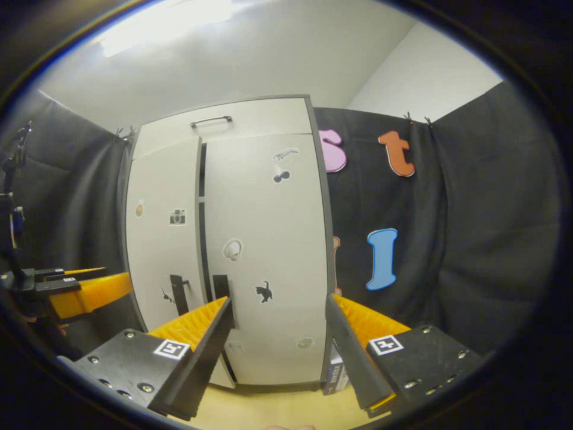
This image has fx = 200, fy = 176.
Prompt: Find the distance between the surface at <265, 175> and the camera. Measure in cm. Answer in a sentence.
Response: I'd estimate 41.7 cm.

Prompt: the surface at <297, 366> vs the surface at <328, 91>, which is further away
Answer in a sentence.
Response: The surface at <328, 91> is more distant.

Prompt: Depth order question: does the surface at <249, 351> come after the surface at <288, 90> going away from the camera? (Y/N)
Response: N

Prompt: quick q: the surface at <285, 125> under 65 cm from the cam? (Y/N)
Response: Y

